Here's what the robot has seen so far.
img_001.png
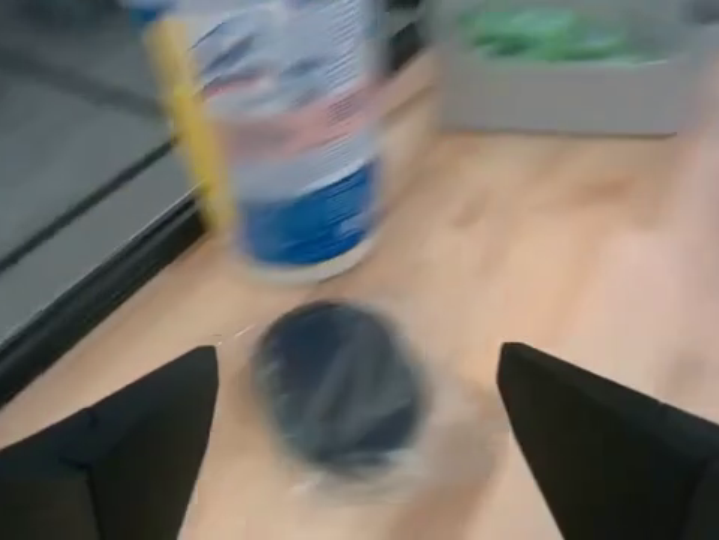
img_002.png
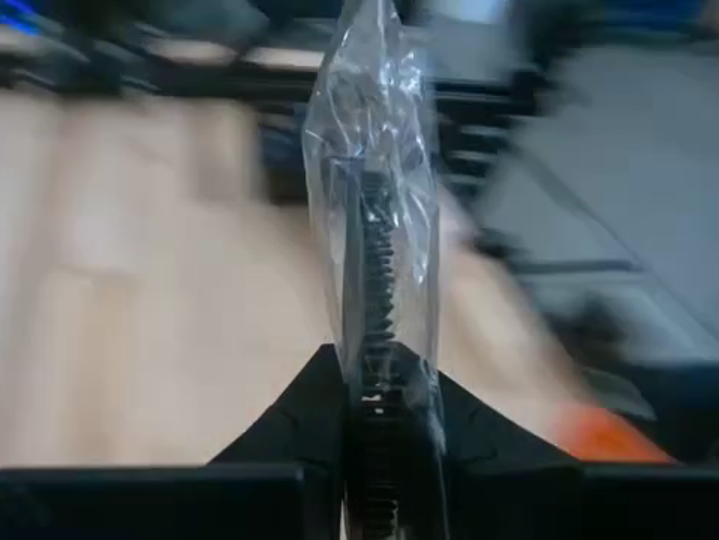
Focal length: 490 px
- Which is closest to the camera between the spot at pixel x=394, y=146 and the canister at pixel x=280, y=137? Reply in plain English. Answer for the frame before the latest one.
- Between the spot at pixel x=394, y=146 and the canister at pixel x=280, y=137, the one that comes first in depth is the canister at pixel x=280, y=137.
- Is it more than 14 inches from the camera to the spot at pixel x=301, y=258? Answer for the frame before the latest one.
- No
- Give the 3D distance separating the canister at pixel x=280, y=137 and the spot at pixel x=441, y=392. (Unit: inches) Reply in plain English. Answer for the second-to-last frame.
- The distance separating the canister at pixel x=280, y=137 and the spot at pixel x=441, y=392 is roughly 5.7 inches.
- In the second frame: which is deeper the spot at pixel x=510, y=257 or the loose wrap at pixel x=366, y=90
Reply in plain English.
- Between the spot at pixel x=510, y=257 and the loose wrap at pixel x=366, y=90, the more distant from the lens is the spot at pixel x=510, y=257.
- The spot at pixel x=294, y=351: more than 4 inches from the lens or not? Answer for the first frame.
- Yes
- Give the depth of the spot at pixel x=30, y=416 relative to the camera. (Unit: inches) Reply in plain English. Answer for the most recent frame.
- The spot at pixel x=30, y=416 appears at a camera distance of 10.3 inches.
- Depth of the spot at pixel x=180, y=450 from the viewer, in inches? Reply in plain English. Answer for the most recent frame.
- The z-distance from the camera to the spot at pixel x=180, y=450 is 10.5 inches.
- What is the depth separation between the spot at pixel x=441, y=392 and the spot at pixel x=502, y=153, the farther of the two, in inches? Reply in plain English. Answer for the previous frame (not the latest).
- Behind the spot at pixel x=441, y=392, at a greater camera distance, sits the spot at pixel x=502, y=153, by 5.3 inches.
